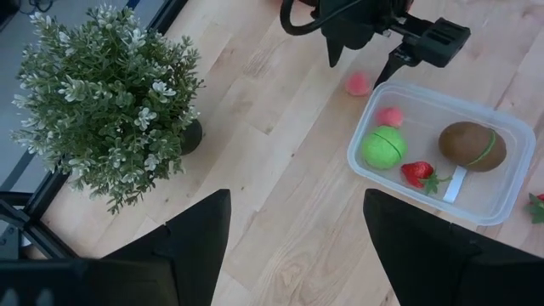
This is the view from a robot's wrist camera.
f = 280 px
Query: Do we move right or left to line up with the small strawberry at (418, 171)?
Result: Should be right.
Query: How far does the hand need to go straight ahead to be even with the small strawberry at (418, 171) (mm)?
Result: Approximately 200mm.
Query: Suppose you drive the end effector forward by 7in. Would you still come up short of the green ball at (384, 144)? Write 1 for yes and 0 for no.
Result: 1
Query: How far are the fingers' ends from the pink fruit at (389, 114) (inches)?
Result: Something like 11.0in.
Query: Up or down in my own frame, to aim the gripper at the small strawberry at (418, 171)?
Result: Move down.
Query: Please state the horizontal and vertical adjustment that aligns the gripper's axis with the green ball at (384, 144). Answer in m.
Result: The gripper should go 0.119m right and 0.042m down.
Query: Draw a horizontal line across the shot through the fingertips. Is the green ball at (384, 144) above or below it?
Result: In the shot, the green ball at (384, 144) is above the fingertips.
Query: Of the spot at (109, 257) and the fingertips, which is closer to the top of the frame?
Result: The fingertips are closer to the top edge than the spot at (109, 257).
